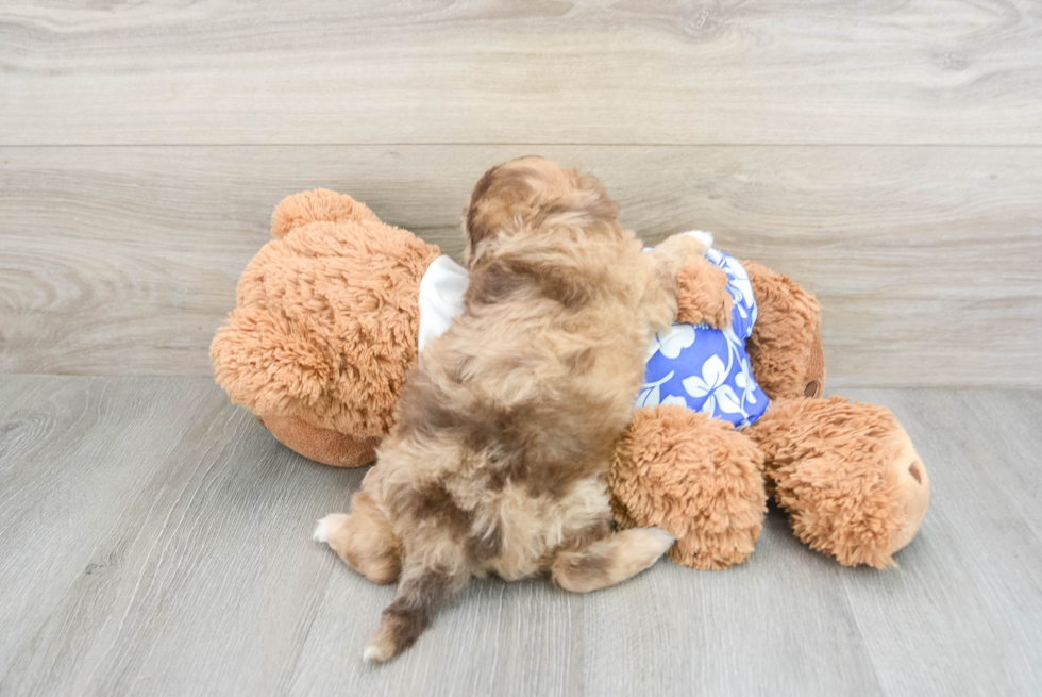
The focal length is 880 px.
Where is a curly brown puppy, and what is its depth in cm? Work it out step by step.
Position in the image: (519, 404)
Edges: (383, 660), (600, 183)
Apparent size = √((600 - 383)² + (660 - 183)²) = 524 px
True size ≈ 30.2 cm
Distance from the camera = focal length · true size / apparent size = 880 · 30.2 / 524 = 50.7 cm
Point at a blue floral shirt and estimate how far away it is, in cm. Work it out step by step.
Position in the image: (709, 360)
Edges: (692, 407), (741, 266)
Apparent size = √((741 - 692)² + (407 - 266)²) = 149 px
True size ≈ 9.5 cm
Distance from the camera = focal length · true size / apparent size = 880 · 9.5 / 149 = 56.1 cm
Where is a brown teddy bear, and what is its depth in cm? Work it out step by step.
Position in the image: (662, 461)
Edges: (237, 301), (928, 498)
Apparent size = √((928 - 237)² + (498 - 301)²) = 719 px
True size ≈ 45.3 cm
Distance from the camera = focal length · true size / apparent size = 880 · 45.3 / 719 = 55.4 cm
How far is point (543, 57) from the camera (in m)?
0.619
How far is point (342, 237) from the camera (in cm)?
60.3
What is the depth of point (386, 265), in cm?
59.5
